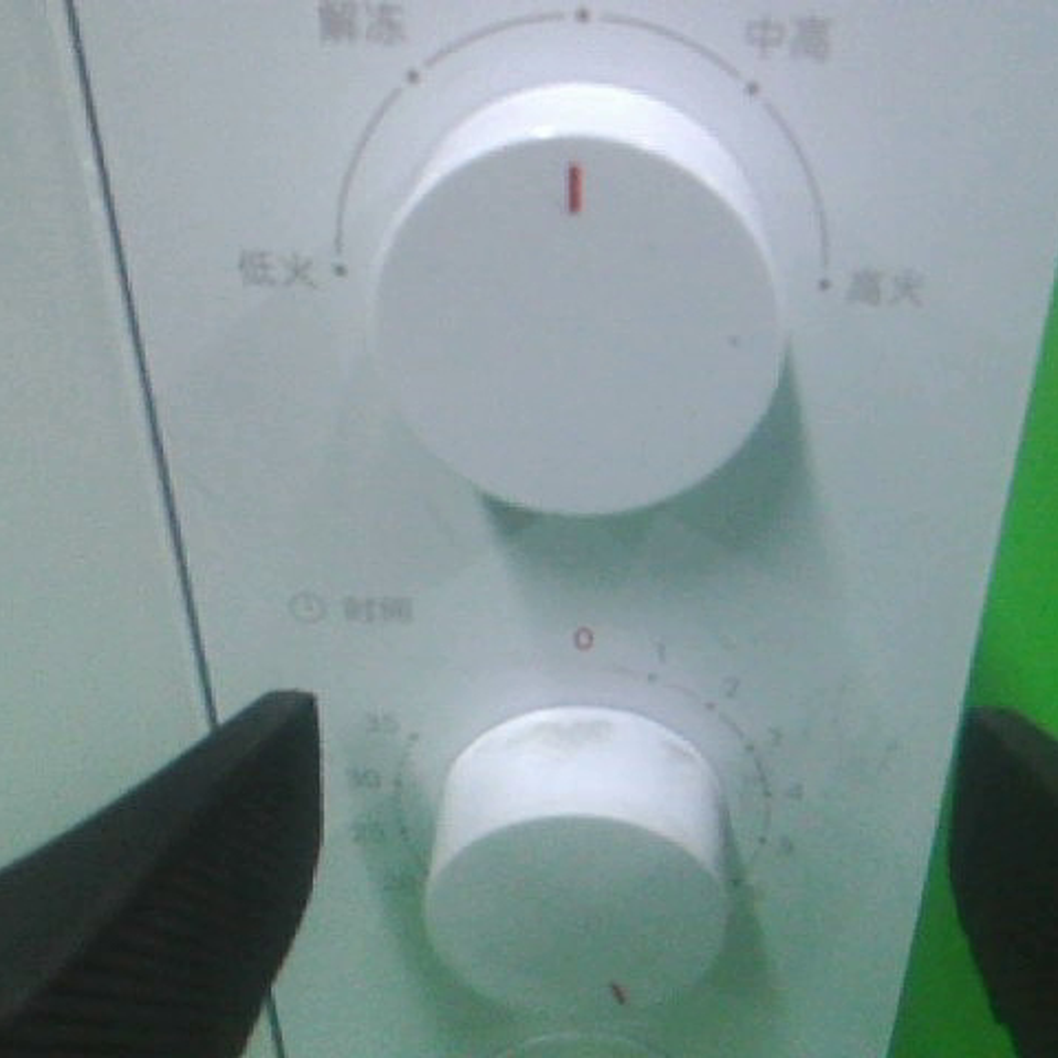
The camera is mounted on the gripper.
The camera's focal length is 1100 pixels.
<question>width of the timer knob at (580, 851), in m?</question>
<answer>0.03 m</answer>
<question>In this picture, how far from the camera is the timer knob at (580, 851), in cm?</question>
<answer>12 cm</answer>
